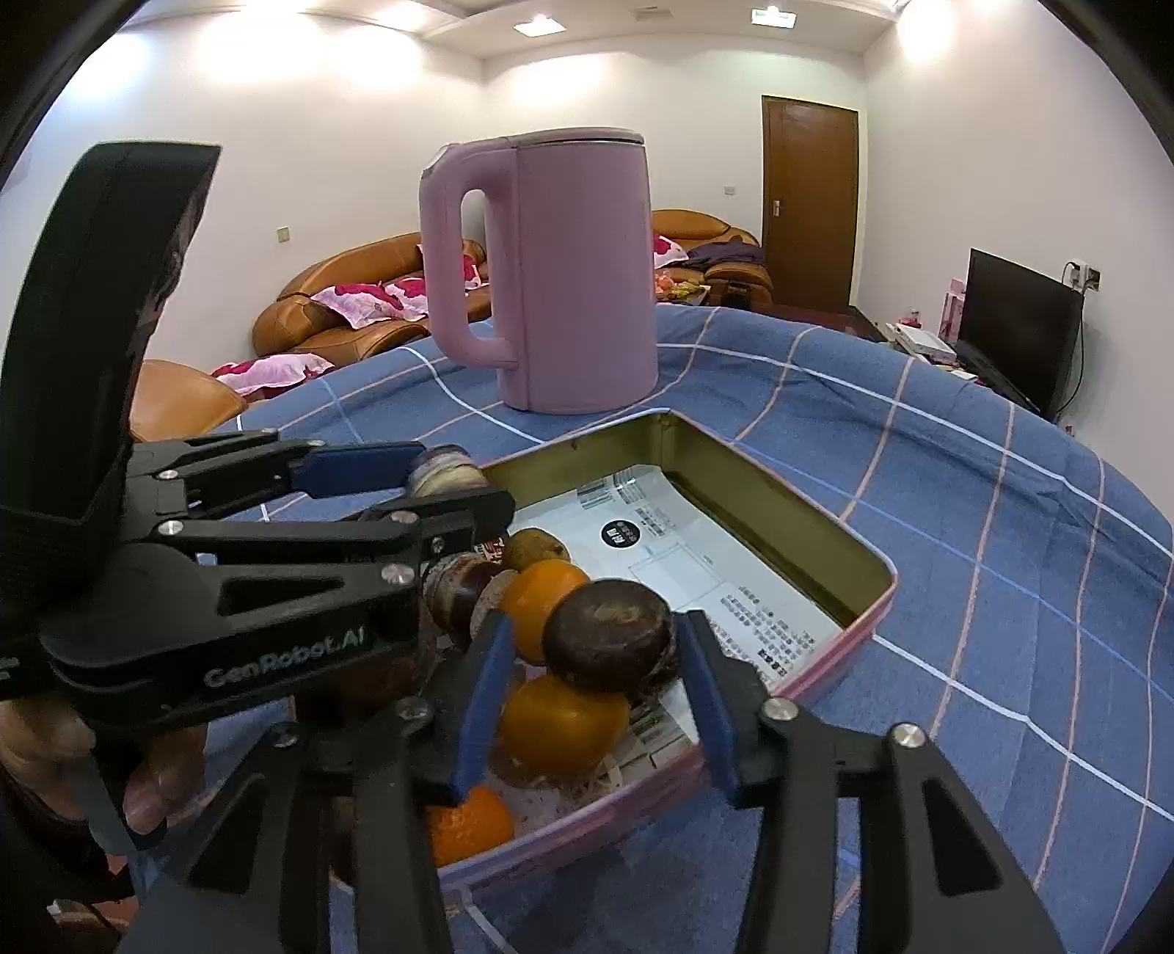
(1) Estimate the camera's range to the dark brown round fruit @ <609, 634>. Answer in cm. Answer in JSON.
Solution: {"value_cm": 11.3}
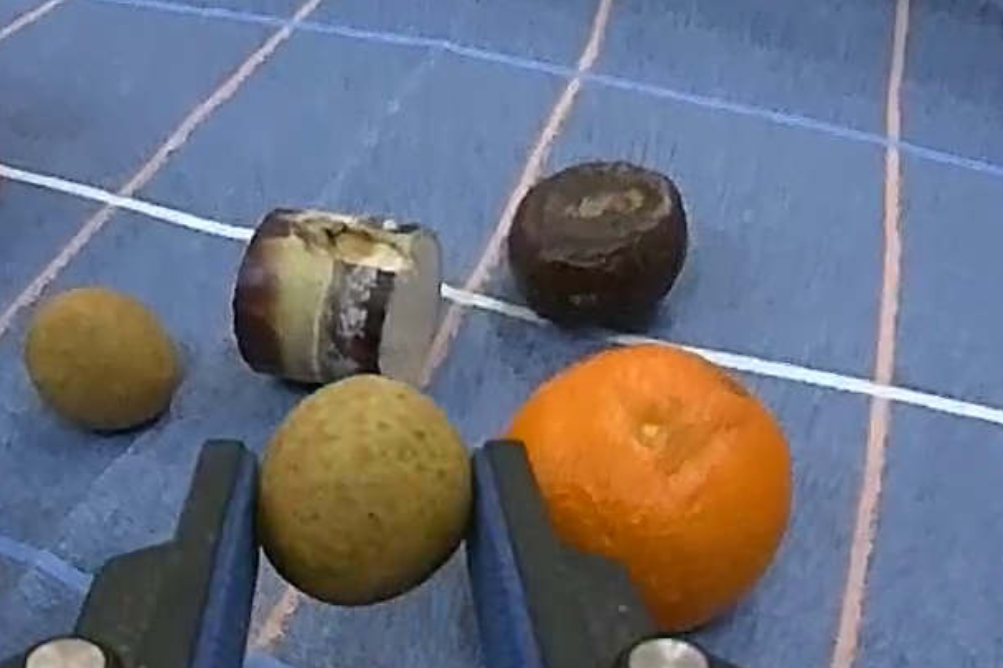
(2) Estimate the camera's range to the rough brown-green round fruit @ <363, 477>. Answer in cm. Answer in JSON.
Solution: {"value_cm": 11.0}
